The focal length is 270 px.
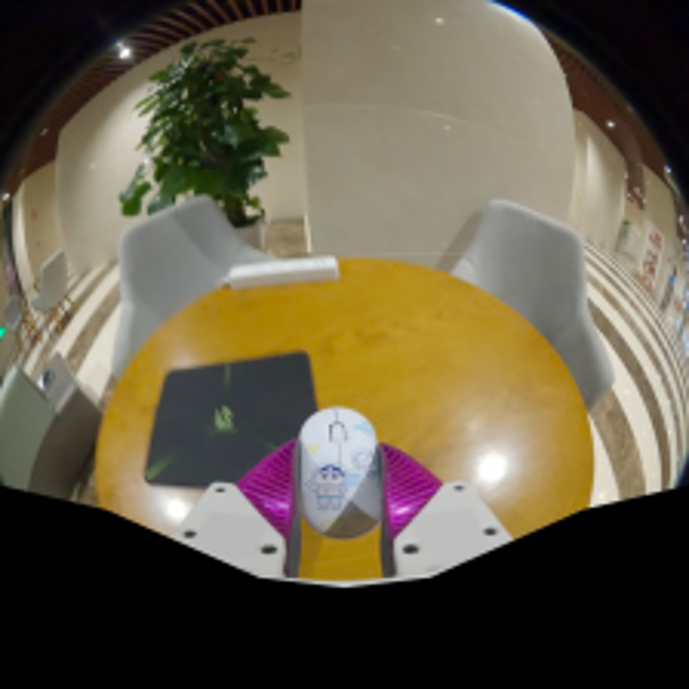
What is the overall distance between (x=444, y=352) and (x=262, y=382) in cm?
27.7

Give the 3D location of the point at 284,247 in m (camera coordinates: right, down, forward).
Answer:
(-0.663, -1.054, 2.780)

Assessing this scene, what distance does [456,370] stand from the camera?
374 millimetres

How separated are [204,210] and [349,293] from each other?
84.7 centimetres

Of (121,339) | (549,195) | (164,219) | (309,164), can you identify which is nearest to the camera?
(121,339)

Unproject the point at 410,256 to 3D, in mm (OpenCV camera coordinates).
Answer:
(278, -368, 1080)

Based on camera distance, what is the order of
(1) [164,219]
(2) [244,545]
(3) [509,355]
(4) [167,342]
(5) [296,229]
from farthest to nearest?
(5) [296,229]
(1) [164,219]
(4) [167,342]
(3) [509,355]
(2) [244,545]

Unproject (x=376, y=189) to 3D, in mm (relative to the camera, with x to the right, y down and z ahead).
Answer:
(117, -567, 869)

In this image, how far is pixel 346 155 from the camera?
769 mm

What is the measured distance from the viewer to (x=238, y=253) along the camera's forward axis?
1017 millimetres

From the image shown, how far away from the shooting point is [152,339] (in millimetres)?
436

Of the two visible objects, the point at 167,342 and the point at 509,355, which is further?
the point at 167,342

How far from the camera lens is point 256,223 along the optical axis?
1656 mm

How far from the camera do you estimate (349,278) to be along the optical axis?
1.849 feet

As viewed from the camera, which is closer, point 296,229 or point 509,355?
point 509,355

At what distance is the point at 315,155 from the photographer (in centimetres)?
75.2

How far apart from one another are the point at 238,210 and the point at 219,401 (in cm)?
160.7

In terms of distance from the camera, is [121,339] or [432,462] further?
[121,339]

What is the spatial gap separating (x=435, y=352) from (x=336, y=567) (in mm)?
330

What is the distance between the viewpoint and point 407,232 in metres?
1.00

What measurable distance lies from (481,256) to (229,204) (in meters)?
1.47

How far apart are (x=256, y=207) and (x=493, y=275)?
1.52 metres

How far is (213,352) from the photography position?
0.41 metres
